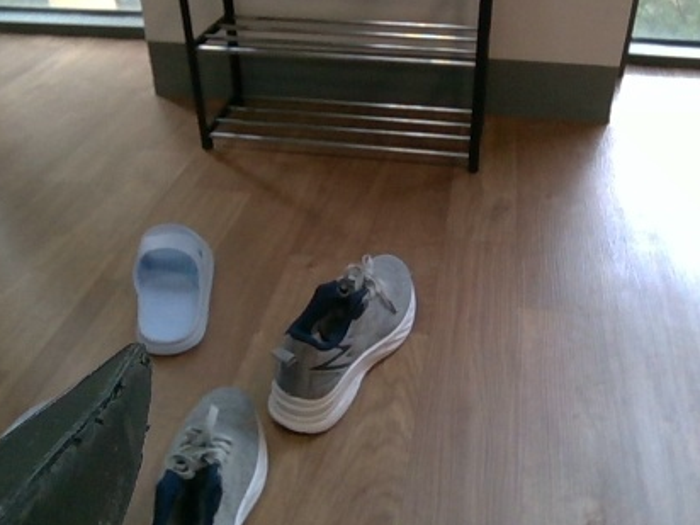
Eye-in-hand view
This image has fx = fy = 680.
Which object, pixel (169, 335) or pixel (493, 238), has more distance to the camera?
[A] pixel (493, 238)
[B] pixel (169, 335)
A
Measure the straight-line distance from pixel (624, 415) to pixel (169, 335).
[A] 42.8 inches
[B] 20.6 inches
B
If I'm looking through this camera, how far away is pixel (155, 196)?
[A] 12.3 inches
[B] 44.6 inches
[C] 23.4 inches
B
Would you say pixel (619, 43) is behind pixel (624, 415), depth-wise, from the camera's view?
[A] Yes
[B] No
A
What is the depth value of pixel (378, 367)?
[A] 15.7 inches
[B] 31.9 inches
B
